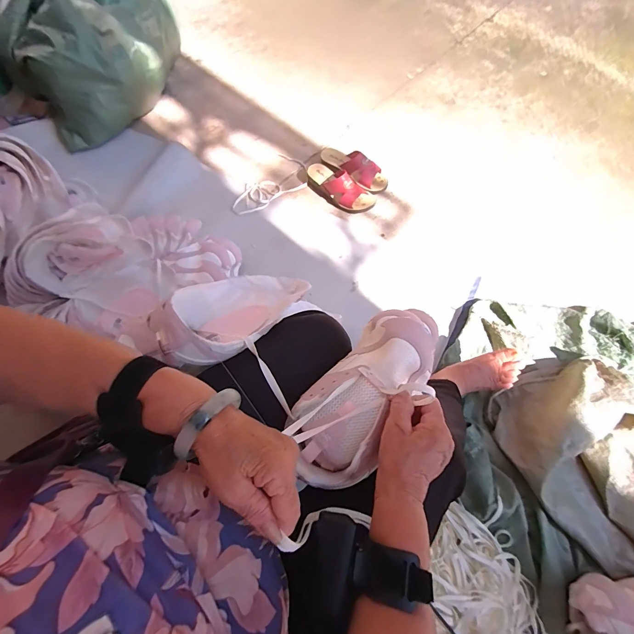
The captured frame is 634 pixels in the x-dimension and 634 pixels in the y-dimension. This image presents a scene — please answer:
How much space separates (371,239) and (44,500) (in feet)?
2.827

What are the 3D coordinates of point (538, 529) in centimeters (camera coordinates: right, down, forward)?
(42.9, 41.2, 65.1)

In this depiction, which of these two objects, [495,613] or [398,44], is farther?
[398,44]

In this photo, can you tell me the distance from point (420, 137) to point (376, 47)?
1.682 feet

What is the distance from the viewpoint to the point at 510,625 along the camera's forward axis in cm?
59.9

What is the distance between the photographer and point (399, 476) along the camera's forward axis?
0.299m

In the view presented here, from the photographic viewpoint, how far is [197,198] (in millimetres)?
983

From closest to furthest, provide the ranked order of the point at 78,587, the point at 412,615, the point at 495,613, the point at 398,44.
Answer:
the point at 78,587
the point at 412,615
the point at 495,613
the point at 398,44

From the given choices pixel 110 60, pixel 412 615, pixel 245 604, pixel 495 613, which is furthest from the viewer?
pixel 110 60

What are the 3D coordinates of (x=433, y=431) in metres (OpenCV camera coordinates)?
(0.110, 0.108, 0.317)

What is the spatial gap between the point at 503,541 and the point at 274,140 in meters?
1.206

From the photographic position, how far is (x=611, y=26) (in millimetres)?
1308

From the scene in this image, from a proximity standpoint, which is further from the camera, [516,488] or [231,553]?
[516,488]

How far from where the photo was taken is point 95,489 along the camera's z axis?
238 millimetres

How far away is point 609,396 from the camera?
2.167 ft

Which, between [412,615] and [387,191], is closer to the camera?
[412,615]

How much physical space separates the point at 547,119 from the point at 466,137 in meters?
0.274

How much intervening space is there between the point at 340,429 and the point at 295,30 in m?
1.583

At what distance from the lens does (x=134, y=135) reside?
3.611ft

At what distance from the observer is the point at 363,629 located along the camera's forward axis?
0.249 m

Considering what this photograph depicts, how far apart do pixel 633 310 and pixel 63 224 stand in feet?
4.343

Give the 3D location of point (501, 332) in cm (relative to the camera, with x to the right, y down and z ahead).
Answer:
(44.6, 3.8, 80.8)

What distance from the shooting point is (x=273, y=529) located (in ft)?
0.835
